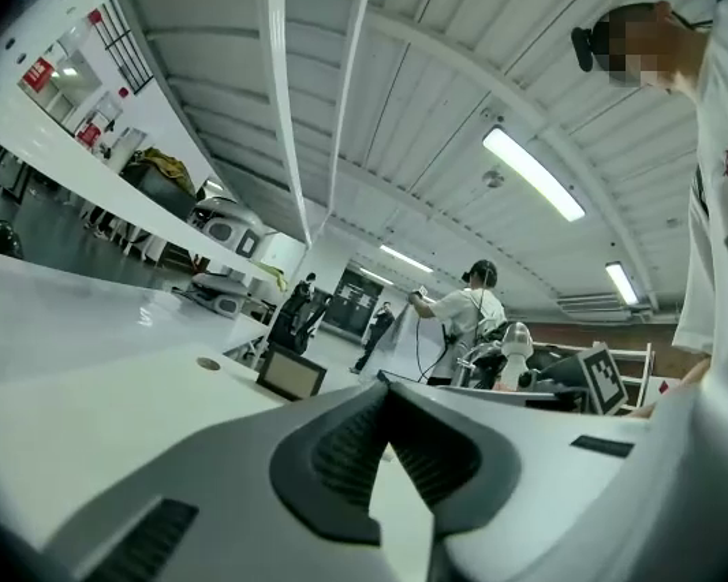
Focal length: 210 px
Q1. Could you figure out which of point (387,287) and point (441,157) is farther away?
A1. point (387,287)

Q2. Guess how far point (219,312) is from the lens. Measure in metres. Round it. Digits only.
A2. 1.3

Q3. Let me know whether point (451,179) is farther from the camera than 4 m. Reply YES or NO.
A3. NO

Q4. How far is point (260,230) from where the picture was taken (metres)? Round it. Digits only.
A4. 1.1

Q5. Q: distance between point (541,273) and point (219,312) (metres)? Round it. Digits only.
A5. 4.5

